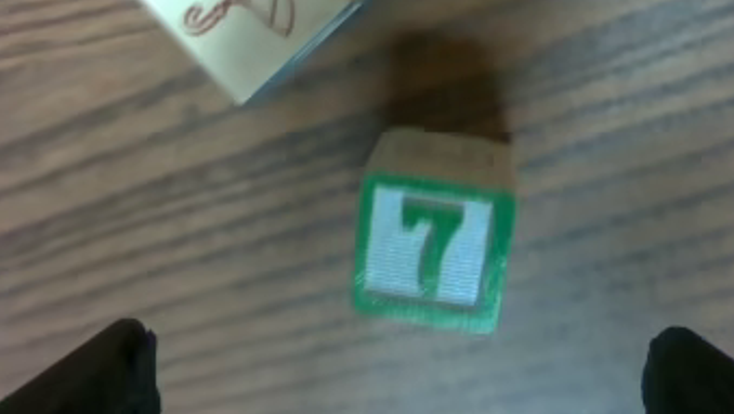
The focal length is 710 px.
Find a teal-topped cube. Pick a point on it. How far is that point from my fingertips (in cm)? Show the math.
Where the fingertips would meet: at (417, 361), depth ≈ 9.5 cm
Teal-topped cube: at (436, 224), depth ≈ 13.2 cm
Forward = object depth - fingertip depth = 13.2 - 9.5 = 3.7 cm
Right of the fingertips ≈ 0.4 cm
Down from the fingertips ≈ -1.2 cm
Total distance = √(forward² + right² + down²) = √(3.7² + 0.4² + (-1.2)²) = 3.9 cm
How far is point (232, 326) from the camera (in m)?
0.18
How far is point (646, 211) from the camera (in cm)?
15.9
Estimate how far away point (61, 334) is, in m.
0.18
